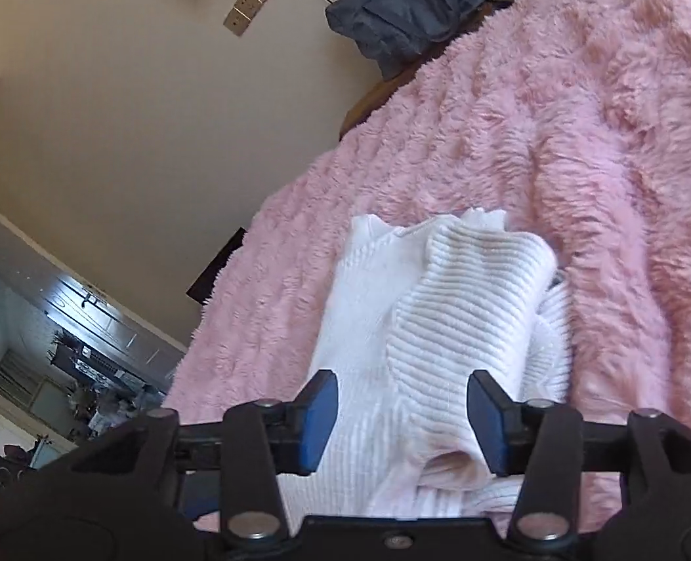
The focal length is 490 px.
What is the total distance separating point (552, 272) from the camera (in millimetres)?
220

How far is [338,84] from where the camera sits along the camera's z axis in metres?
1.675

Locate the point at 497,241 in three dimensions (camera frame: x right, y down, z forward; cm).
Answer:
(8.2, -2.1, 25.4)

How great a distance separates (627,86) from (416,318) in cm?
20.0

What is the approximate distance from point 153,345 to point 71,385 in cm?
361.4

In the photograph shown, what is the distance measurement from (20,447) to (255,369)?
83.14 inches

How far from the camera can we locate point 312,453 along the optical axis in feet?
0.341

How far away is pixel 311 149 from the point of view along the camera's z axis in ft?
6.240

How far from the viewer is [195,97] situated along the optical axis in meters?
1.868

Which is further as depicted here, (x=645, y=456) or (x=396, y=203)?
(x=396, y=203)

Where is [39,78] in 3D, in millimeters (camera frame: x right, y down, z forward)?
(-1570, -988, 1943)

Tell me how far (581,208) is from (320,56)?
160.3 cm

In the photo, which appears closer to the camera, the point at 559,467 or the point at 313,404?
the point at 559,467

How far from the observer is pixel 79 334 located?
334.0 centimetres

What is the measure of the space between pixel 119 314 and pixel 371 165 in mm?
2662

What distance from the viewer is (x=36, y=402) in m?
5.282

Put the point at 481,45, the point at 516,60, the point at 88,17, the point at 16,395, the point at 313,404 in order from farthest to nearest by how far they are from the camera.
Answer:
the point at 16,395 > the point at 88,17 > the point at 481,45 > the point at 516,60 > the point at 313,404

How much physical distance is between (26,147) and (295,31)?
181.7cm

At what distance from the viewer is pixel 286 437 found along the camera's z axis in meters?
0.100

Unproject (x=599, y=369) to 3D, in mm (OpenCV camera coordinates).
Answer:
(104, 38, 179)

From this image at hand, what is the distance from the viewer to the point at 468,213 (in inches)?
12.65

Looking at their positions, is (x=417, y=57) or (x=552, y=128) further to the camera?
(x=417, y=57)

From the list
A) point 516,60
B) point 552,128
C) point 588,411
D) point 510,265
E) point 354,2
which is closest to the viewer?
point 588,411
